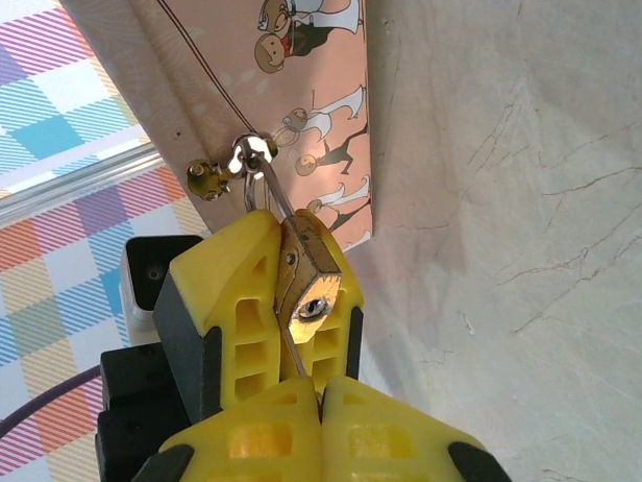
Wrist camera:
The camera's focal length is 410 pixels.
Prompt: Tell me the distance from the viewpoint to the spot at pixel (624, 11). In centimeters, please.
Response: 8.0 centimeters.

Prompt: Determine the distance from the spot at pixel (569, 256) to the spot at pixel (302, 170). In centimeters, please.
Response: 10.5 centimeters.

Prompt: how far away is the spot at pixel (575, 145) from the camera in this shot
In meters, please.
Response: 0.101 meters.

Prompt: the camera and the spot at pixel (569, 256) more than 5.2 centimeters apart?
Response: Yes.

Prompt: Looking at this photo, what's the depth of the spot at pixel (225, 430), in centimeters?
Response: 6.7 centimeters.

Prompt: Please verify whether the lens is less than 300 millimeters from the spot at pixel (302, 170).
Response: Yes.

